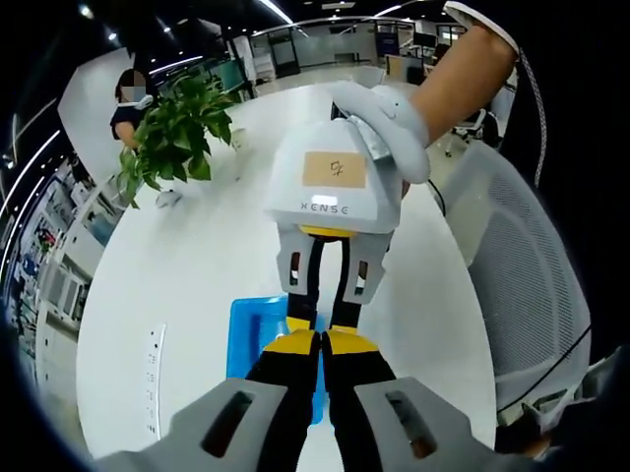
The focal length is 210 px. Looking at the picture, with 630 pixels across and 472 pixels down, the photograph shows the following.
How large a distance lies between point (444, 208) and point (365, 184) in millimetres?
384

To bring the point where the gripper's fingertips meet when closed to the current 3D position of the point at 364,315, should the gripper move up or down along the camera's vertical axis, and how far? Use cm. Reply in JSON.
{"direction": "down", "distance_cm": 5.4}

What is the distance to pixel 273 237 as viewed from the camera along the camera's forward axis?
1.307 feet

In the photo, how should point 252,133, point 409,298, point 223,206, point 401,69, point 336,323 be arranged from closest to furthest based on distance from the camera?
point 336,323 < point 409,298 < point 223,206 < point 252,133 < point 401,69

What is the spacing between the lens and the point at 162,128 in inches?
13.28

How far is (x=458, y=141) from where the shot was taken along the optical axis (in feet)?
5.77

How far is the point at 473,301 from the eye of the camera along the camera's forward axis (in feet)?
0.82

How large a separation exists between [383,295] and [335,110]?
10.27 inches

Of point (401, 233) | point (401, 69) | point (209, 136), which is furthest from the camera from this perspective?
point (401, 69)

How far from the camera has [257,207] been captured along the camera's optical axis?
0.46m

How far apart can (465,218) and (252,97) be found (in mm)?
1753

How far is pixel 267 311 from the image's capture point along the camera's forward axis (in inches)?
11.47

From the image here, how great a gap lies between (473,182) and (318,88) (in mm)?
1270

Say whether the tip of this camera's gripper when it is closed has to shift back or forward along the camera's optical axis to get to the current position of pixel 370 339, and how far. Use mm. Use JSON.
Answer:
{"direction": "forward", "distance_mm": 141}

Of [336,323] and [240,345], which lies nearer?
[336,323]

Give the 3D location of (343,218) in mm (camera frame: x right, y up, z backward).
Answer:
(9, 7, -83)

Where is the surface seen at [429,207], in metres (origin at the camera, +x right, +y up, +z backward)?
(0.223, 0.059, -0.377)

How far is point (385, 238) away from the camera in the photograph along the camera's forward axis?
0.14m

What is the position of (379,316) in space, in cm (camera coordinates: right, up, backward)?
(8.6, -11.4, -27.5)

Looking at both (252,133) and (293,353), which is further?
(252,133)

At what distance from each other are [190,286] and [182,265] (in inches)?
2.84

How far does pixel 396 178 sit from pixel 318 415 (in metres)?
0.24

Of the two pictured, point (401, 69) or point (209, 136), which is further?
point (401, 69)

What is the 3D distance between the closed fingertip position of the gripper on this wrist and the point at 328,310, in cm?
18.6

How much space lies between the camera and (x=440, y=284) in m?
0.28

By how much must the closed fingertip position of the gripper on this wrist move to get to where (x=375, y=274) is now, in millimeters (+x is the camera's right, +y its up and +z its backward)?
(38, 30, -35)

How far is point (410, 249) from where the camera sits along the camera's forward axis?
1.088 feet
